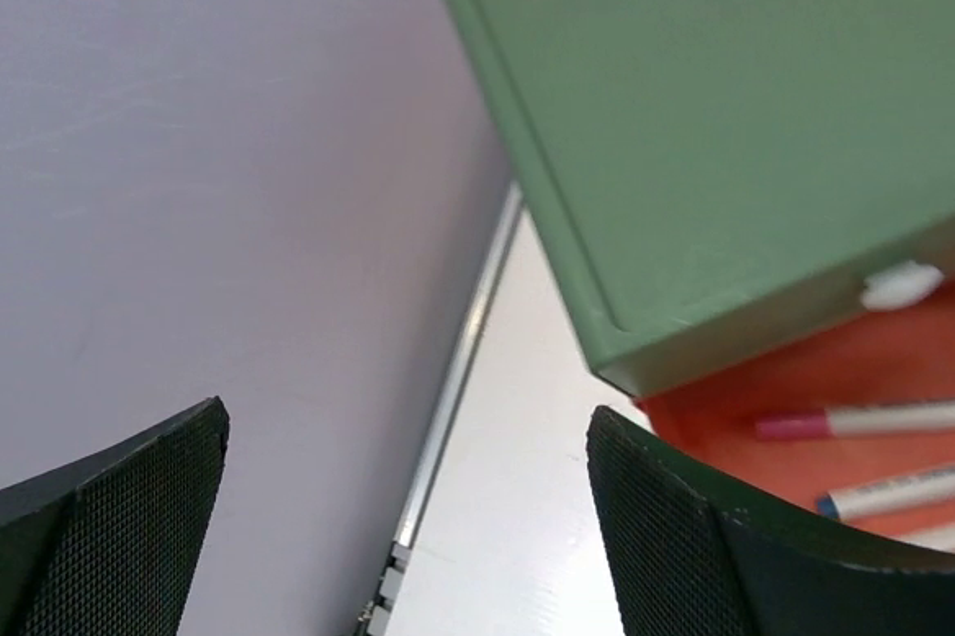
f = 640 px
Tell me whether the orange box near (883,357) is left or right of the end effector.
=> right
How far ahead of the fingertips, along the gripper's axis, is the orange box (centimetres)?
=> approximately 9.6 centimetres
